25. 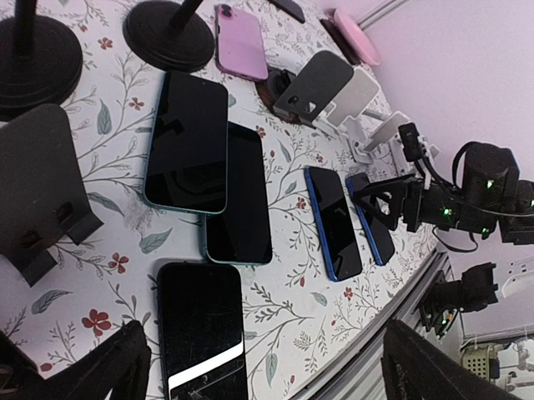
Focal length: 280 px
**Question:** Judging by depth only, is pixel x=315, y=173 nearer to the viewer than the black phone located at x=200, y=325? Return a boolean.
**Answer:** False

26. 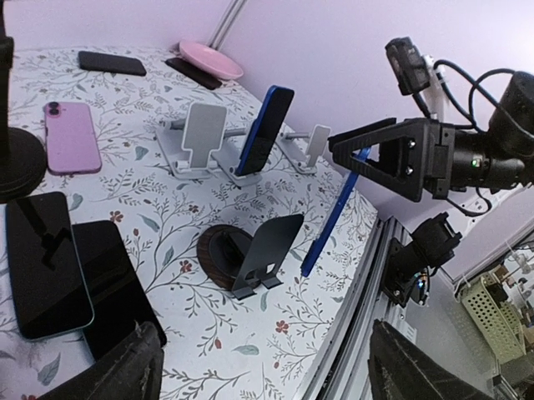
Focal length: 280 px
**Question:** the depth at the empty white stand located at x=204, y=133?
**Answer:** It's about 375 millimeters away.

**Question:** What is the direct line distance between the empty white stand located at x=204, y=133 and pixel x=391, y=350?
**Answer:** They're about 350 millimeters apart.

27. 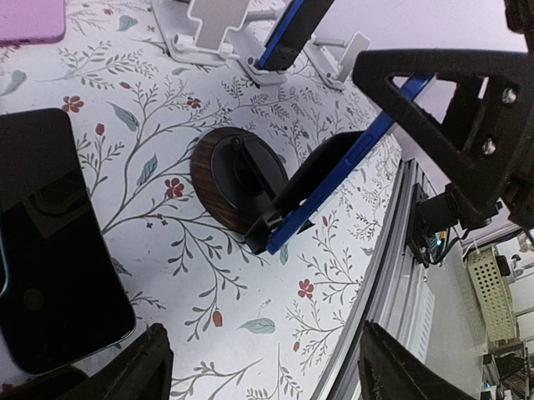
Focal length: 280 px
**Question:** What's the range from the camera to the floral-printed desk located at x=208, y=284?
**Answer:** Estimated at 175 millimeters.

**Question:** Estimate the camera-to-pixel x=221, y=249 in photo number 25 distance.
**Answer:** 230 millimeters.

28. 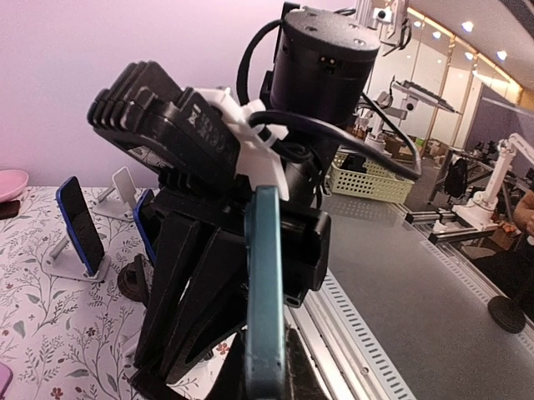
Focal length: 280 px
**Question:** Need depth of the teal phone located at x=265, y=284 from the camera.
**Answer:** I'd say 64 millimeters.

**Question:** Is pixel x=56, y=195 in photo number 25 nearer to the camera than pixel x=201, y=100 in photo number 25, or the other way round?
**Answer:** It's pixel x=56, y=195 in photo number 25.

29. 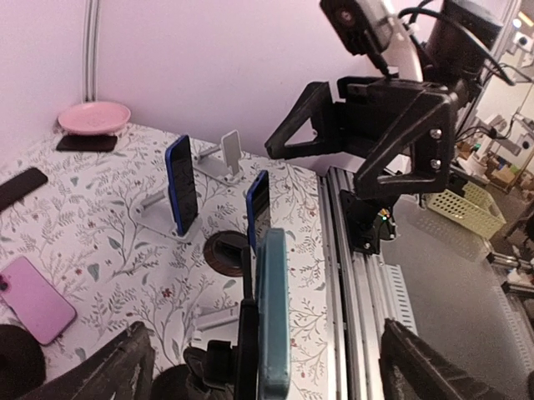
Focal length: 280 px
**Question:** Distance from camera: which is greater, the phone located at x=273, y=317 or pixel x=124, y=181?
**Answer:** Farther: pixel x=124, y=181

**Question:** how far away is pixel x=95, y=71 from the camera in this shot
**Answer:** 660 millimeters or so.

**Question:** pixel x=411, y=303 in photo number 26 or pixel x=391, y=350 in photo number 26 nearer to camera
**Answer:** It looks like pixel x=391, y=350 in photo number 26 is nearer.

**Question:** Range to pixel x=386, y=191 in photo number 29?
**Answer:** Approximately 154 millimeters.

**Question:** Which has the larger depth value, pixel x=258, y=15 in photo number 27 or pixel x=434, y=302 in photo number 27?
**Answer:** Pixel x=434, y=302 in photo number 27.

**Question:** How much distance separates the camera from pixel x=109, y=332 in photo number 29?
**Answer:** Roughly 295 millimeters from the viewpoint.

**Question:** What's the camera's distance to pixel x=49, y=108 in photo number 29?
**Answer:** I'd estimate 548 millimeters.

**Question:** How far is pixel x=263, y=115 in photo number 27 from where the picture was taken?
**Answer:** Looks like 289 millimeters.

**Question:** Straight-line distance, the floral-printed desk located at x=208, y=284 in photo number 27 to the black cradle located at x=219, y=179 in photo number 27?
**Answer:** About 73 millimeters.

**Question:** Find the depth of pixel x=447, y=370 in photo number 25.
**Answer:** It's 56 millimeters away.

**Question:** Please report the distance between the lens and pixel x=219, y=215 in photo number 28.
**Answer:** I'd estimate 133 millimeters.

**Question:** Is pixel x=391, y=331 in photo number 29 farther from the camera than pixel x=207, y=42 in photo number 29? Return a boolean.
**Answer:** False

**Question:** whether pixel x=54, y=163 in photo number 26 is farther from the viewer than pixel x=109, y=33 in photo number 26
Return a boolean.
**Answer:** False

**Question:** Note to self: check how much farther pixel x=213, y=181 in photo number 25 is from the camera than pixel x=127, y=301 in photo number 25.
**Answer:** I'd say 62 millimeters.

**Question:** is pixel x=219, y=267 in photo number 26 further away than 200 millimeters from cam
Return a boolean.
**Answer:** True

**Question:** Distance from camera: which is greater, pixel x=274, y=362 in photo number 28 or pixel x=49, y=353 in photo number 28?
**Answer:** Pixel x=49, y=353 in photo number 28 is further.

